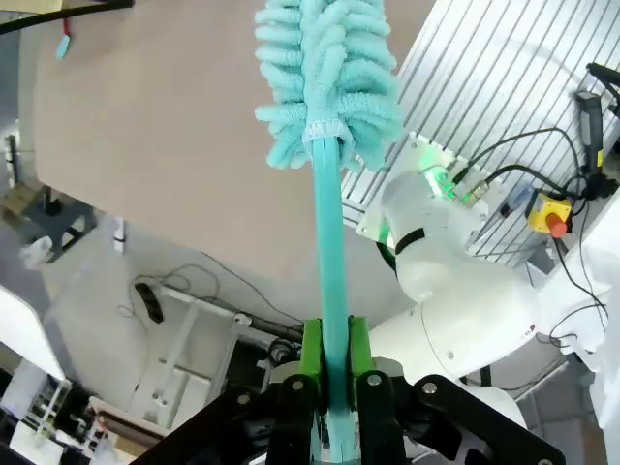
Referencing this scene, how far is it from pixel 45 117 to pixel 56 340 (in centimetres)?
349.0

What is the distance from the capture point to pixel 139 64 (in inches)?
17.25

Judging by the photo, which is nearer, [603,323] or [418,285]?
[418,285]

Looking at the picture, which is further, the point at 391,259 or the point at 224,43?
the point at 391,259

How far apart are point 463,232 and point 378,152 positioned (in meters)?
0.51

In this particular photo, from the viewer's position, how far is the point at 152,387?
299.4cm

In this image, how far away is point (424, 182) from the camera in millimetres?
607

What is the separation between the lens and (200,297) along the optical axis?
6.724 feet

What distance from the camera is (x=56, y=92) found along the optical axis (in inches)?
18.32

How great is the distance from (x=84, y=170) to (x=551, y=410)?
3525 millimetres

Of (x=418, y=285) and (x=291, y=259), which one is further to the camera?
(x=291, y=259)

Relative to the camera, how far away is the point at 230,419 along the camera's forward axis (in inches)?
3.57

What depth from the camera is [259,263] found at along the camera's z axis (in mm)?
652

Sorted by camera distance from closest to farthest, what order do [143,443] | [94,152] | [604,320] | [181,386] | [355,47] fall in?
1. [355,47]
2. [94,152]
3. [604,320]
4. [143,443]
5. [181,386]

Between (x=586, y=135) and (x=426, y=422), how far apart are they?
70.6 cm

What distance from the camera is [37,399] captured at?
3.33m

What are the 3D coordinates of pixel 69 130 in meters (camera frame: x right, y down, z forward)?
(-0.448, -0.198, 0.511)

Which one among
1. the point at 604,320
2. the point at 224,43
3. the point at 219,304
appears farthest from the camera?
the point at 219,304

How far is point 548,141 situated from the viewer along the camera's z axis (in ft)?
1.86

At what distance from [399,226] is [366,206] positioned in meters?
0.15

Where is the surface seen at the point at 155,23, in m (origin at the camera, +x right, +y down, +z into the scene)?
(-0.227, -0.307, 0.400)

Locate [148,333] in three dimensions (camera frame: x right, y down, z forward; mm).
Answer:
(-1249, 716, 2385)

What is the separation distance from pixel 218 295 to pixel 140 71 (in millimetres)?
1708
